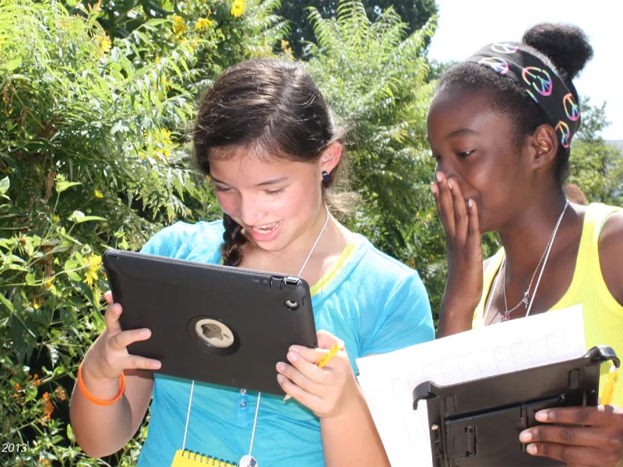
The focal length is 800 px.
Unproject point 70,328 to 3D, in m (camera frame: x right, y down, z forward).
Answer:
(-0.72, 0.28, 2.33)

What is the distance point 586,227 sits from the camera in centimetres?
170

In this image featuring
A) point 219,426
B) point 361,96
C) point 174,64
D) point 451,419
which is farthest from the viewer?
point 361,96

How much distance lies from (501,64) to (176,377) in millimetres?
1001

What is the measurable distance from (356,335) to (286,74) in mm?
599

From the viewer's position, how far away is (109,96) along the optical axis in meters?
2.26

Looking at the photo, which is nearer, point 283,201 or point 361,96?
point 283,201

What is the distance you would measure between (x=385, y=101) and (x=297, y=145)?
12.4ft

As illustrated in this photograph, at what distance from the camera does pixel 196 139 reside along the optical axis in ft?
5.72

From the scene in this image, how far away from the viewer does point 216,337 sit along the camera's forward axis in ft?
4.70

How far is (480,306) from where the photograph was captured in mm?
2005

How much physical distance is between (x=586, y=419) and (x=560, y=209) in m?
0.62

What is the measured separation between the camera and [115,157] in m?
2.22

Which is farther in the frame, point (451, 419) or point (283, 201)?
point (283, 201)

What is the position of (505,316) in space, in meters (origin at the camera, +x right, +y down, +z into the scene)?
(0.45, 0.19, 1.89)

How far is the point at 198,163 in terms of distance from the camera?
1805 mm

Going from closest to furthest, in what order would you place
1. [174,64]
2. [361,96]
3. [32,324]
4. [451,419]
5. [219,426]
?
[451,419], [219,426], [32,324], [174,64], [361,96]

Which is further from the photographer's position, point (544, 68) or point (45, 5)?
point (45, 5)

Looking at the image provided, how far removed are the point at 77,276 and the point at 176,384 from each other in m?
0.50

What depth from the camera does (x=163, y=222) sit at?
122 inches

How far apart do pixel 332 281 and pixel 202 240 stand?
1.19 ft

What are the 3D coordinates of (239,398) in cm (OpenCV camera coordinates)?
(-15, 34, 165)

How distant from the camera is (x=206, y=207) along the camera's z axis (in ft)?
10.2
